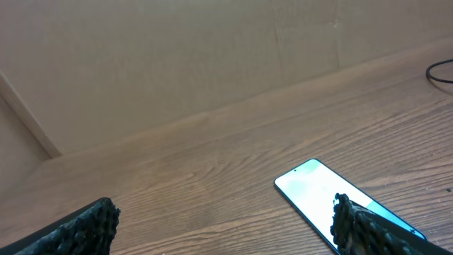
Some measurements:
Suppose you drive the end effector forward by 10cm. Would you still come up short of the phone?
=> yep
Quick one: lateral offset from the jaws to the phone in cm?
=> right 10.8cm
